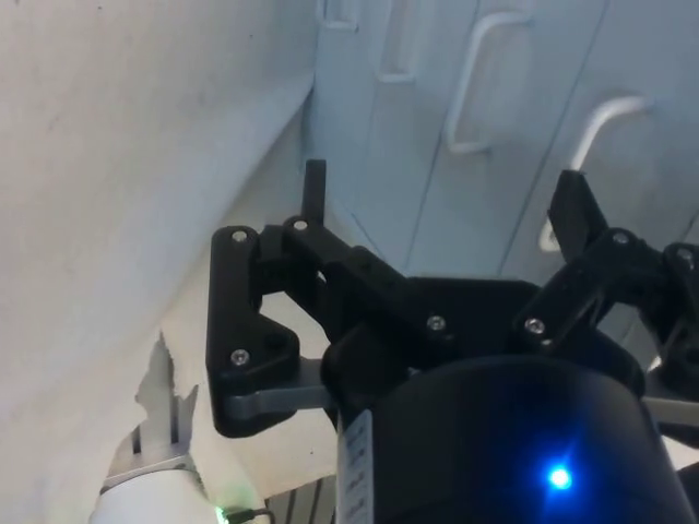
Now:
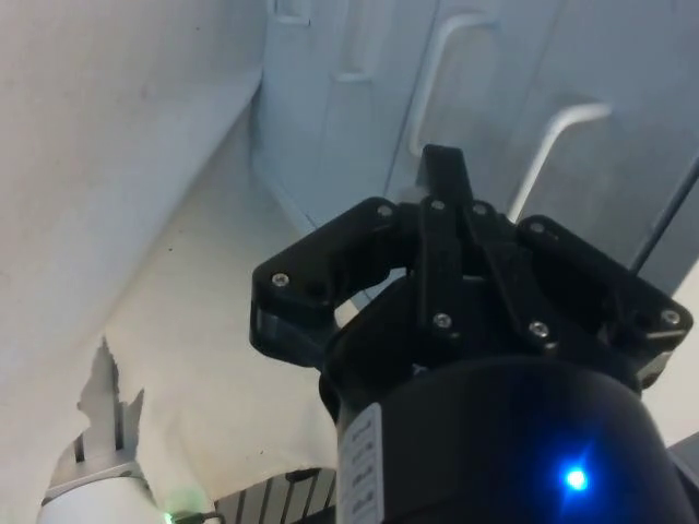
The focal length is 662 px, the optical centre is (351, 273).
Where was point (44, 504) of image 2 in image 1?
[102, 493]
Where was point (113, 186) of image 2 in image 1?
[170, 186]
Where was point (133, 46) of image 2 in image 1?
[191, 52]
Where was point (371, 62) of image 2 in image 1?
[417, 63]
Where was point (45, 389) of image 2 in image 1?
[105, 381]
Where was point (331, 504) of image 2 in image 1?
hidden
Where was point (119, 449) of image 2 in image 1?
[175, 442]
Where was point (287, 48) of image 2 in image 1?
[337, 52]
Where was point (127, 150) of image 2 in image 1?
[184, 152]
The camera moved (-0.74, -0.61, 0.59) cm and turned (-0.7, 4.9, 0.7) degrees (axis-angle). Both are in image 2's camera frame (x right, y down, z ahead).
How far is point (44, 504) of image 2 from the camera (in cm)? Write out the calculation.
In image 1: (102, 493)
Lens distortion: small
With the camera's turn undone = (102, 493) rotated by (0.7, -4.9, -0.7) degrees = (39, 495)
Parallax in y = 495 - 504 = -9 px, too small to triangulate
Estimated depth: about 67.3 cm
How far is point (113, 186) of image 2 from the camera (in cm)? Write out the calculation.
In image 1: (170, 186)
Lens distortion: small
With the camera's turn undone = (170, 186) rotated by (0.7, -4.9, -0.7) degrees = (106, 178)
Parallax in y = 178 - 186 = -8 px, too small to triangulate
Estimated depth: about 48.8 cm
